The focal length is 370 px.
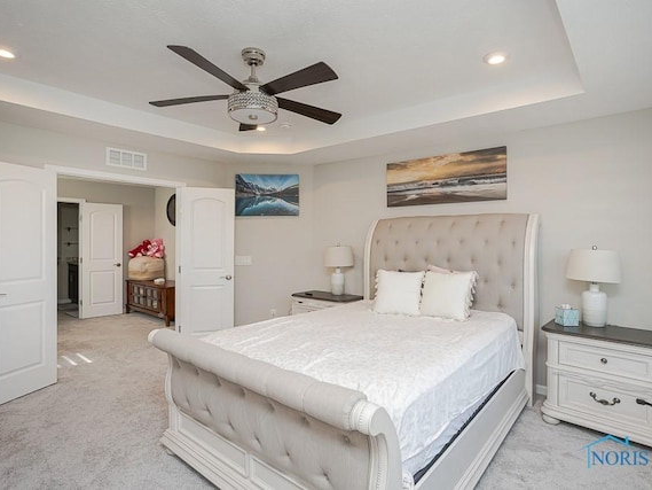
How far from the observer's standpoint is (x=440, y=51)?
7.90ft

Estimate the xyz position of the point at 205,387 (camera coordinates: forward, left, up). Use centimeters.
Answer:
(211, 67, -79)

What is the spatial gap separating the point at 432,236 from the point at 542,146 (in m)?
1.25

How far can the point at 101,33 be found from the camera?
2.33 meters

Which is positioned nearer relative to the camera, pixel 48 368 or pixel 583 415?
pixel 583 415

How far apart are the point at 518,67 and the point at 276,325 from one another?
2.52 metres

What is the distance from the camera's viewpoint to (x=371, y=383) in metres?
1.61

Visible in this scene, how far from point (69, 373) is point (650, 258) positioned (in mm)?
5291

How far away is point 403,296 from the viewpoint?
3.17 metres

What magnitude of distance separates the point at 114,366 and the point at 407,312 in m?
3.17

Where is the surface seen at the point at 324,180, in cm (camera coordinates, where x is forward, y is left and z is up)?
(492, 1, 85)

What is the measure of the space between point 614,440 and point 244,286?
13.5 feet

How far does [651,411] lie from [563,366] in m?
0.53

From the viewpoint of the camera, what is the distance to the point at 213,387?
2.06 metres

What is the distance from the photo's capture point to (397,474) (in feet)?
4.46

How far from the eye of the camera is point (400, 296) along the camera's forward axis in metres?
3.18

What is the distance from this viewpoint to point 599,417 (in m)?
2.48

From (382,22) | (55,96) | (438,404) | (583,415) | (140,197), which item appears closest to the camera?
(438,404)

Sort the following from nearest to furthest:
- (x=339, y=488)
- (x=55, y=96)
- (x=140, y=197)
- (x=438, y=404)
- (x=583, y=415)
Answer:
(x=339, y=488), (x=438, y=404), (x=583, y=415), (x=55, y=96), (x=140, y=197)

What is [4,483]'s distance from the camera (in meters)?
2.12

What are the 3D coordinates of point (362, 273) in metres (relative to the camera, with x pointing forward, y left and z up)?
(4.54, -0.45, -0.35)

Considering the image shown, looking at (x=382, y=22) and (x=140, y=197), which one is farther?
(x=140, y=197)

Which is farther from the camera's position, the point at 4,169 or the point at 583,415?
the point at 4,169
